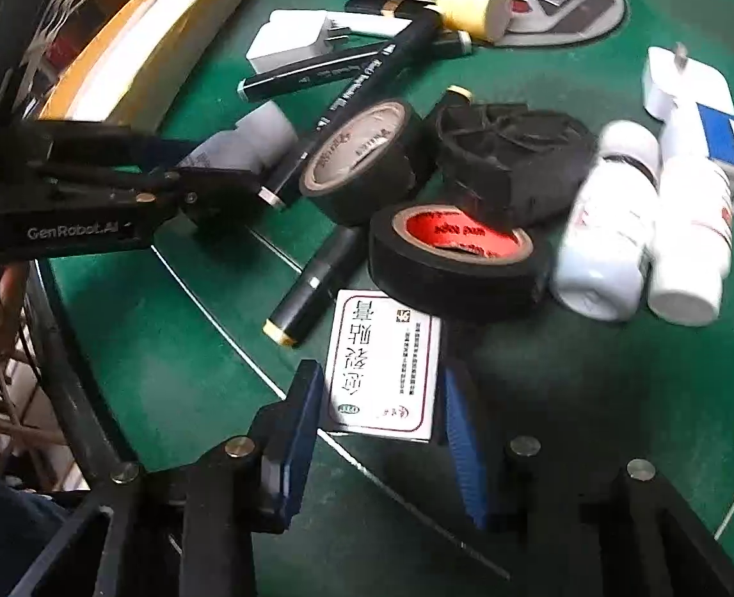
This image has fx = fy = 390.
At what distance from the camera does pixel 230,181 appear?
A) 33.6 cm
B) 8.4 cm
C) 16.8 cm
Answer: C) 16.8 cm
I want to know how far the white carton at pixel 384,369 is from pixel 397,378. I need it in cm.
Answer: 0.5 cm
How far off is pixel 365,22 from whoever took this picture?
A) 21.5 cm
B) 31.5 cm
Answer: A) 21.5 cm
How far back from the lens is the white carton at pixel 384,369?
A) 17.6 cm
B) 11.3 cm
Answer: B) 11.3 cm
Let me know the depth of pixel 397,378.
A) 20.8 cm
B) 11.2 cm
Answer: B) 11.2 cm
